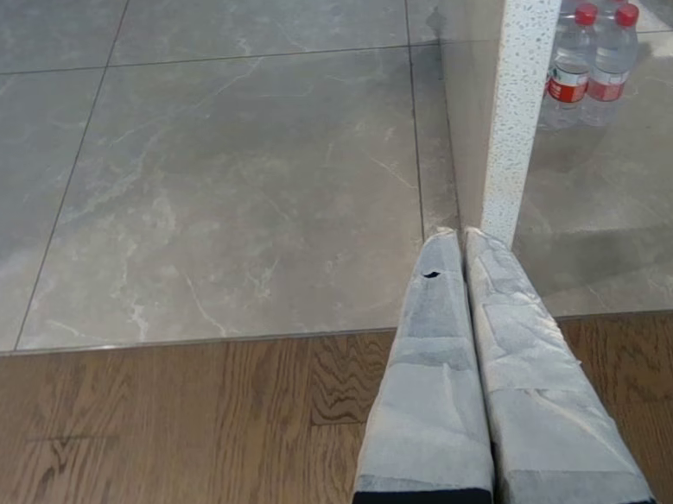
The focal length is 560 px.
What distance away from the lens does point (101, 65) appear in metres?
1.213

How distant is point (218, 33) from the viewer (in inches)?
48.17

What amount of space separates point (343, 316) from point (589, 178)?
1.540ft

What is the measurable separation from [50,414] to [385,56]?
0.838 metres

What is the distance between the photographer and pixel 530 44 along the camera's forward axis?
0.415 m

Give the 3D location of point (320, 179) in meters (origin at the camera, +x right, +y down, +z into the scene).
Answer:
(-0.023, -0.121, 0.971)

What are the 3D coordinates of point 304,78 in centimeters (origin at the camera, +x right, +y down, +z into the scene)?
(-5.7, -33.4, 111.5)

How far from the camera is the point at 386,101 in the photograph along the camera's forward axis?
1052mm

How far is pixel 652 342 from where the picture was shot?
2.409 ft

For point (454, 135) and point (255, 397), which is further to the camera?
point (454, 135)

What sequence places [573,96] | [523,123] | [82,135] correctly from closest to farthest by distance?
1. [523,123]
2. [573,96]
3. [82,135]

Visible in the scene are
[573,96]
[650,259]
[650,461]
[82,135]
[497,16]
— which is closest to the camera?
[497,16]

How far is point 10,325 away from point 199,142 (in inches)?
16.51

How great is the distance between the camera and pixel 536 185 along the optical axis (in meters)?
0.903

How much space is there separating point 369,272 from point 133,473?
0.417 m

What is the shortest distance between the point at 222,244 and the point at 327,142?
10.31 inches

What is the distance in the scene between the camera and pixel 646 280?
30.84 inches

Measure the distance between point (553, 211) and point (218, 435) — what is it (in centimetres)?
60.3

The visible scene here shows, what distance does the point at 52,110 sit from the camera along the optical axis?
115.5cm

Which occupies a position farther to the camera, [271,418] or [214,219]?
[214,219]

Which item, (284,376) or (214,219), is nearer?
(284,376)

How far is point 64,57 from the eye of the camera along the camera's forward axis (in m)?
1.240

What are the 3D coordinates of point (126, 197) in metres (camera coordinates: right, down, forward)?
(-0.350, -0.091, 1.009)
